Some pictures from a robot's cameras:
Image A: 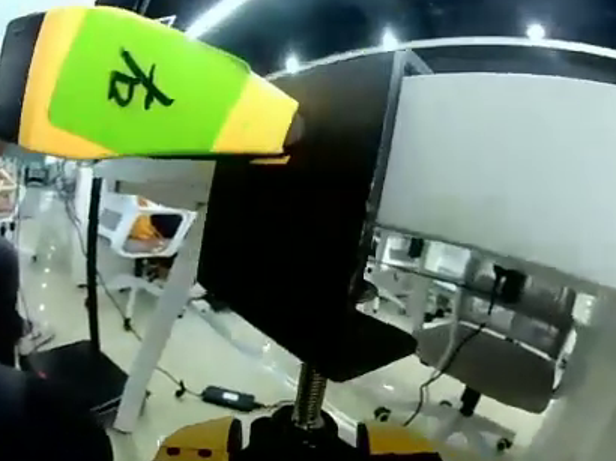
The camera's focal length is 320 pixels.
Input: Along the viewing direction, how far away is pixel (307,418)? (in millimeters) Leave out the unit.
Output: 80
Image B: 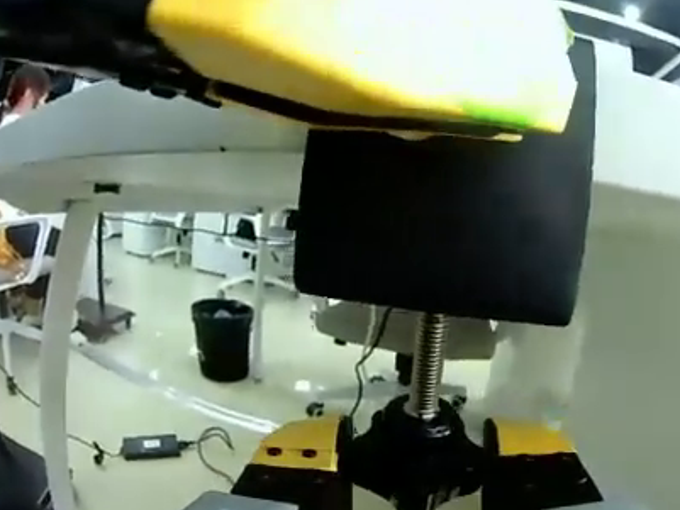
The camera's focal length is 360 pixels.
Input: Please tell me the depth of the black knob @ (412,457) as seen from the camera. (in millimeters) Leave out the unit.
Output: 80
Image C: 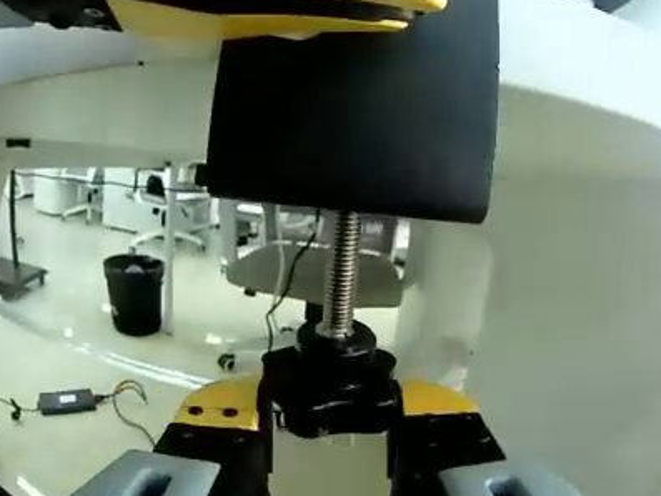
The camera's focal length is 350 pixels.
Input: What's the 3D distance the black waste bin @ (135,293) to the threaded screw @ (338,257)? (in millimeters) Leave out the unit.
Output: 1397
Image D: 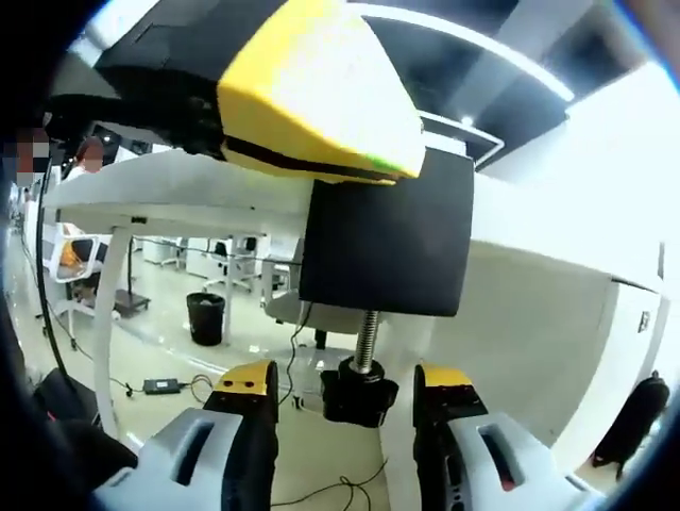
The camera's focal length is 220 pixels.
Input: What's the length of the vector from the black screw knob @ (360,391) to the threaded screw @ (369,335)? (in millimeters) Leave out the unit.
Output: 26
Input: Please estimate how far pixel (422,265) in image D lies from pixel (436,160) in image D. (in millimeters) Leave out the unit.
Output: 33
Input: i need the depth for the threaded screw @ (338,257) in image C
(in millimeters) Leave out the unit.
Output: 84
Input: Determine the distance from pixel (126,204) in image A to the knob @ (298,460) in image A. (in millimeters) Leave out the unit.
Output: 1464
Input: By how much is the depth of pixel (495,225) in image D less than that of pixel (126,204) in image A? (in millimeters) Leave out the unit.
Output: 1207
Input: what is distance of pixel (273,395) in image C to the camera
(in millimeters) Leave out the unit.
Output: 92
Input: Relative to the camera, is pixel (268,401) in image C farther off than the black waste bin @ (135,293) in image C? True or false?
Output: False
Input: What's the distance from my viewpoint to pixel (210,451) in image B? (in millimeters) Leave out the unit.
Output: 918
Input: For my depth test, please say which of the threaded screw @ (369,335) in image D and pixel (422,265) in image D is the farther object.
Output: threaded screw @ (369,335) in image D
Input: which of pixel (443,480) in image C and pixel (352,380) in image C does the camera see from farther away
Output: pixel (352,380) in image C
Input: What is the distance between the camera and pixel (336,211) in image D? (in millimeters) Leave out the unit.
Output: 62
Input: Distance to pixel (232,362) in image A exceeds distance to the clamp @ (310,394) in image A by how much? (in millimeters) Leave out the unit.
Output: 1212
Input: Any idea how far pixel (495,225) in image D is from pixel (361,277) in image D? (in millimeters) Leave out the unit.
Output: 50
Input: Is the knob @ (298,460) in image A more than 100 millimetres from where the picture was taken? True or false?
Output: False
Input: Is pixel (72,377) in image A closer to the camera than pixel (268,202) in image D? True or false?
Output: False
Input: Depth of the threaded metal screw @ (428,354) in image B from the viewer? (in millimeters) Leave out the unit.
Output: 82
